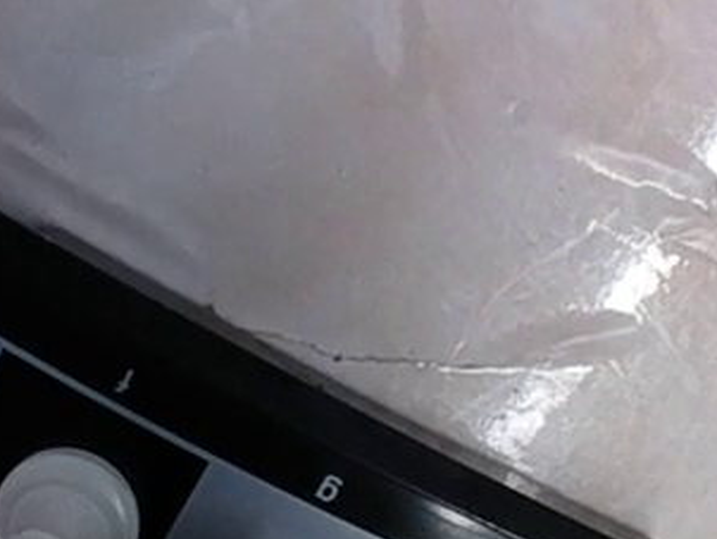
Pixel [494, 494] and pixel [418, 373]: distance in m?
0.023 metres
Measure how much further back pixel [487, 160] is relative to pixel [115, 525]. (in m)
0.026 metres
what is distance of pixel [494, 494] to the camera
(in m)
0.117 metres
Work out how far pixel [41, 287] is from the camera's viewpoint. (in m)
0.105 metres
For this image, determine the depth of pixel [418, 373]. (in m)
0.130 metres
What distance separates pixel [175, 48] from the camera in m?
0.120 metres
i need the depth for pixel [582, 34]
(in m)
0.128 metres
